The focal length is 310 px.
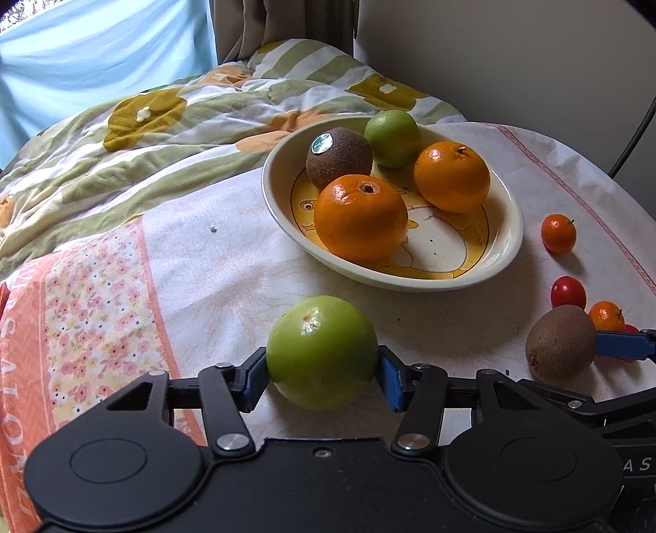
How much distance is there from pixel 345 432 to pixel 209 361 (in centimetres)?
8.4

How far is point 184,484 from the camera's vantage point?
0.146 ft

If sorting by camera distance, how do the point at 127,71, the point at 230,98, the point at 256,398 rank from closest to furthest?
the point at 256,398, the point at 230,98, the point at 127,71

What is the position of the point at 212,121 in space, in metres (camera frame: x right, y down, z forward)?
(-0.257, -0.376, 0.601)

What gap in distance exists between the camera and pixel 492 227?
8.36 inches

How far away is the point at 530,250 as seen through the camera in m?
0.22

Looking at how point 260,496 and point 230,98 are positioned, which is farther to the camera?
point 230,98

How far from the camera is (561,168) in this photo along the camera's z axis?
0.30 meters

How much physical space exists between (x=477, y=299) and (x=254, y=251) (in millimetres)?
156

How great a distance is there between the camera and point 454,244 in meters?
0.21

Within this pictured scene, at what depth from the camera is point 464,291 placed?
0.19 metres

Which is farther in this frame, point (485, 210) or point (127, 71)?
point (127, 71)

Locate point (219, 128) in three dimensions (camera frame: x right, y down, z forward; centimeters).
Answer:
(-23.4, -35.5, 60.1)

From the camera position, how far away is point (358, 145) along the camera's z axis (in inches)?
8.16

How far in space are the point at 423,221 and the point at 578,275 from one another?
6.38 inches

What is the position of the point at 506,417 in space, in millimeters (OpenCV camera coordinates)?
(48, 35, 64)

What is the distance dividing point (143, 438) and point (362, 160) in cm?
20.9

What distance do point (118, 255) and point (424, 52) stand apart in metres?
1.16

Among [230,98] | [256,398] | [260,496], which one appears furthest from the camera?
[230,98]

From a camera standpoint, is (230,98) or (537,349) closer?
(537,349)

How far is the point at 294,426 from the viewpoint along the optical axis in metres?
0.14

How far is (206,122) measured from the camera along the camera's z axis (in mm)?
600
